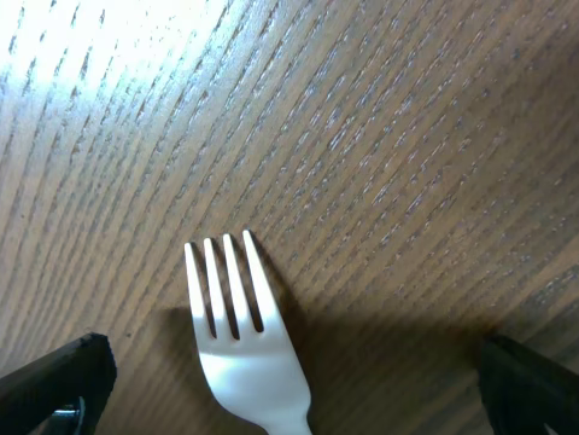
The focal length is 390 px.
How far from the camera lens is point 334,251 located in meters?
0.094

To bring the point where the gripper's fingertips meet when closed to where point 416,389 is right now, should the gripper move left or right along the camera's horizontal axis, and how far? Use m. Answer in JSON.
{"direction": "right", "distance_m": 0.035}

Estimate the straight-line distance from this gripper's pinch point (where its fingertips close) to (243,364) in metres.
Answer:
0.012

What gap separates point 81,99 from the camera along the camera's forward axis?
0.296ft

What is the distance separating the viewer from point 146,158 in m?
0.093

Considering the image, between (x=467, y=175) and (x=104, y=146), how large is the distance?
0.273 ft

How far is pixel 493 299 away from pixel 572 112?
0.043 metres

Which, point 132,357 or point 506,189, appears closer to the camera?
point 506,189

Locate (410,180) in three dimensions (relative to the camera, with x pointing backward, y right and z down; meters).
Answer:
(-0.086, 0.027, -0.008)

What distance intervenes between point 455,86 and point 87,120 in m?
0.082

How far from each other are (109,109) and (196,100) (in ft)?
0.070

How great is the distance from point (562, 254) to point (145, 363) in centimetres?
11.3

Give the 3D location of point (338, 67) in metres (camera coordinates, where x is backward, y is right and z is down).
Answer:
(-0.079, 0.010, -0.030)

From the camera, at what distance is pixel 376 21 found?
0.075 meters

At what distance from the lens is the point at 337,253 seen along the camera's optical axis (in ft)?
0.309

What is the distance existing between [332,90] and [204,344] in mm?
69

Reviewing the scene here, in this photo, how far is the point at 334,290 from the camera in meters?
0.098

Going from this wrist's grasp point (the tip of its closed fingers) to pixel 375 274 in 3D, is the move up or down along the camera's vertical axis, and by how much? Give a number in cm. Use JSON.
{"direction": "up", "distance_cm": 2.0}

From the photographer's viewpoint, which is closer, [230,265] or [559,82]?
[559,82]

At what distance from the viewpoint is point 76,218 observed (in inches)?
4.02

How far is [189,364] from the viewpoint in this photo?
0.373ft

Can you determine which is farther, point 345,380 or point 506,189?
point 345,380

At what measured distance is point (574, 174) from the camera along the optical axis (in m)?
0.080

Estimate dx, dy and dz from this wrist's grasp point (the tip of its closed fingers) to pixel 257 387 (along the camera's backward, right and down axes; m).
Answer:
(-0.004, -0.008, 0.009)

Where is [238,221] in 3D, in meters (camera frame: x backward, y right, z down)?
(-0.095, -0.012, 0.001)
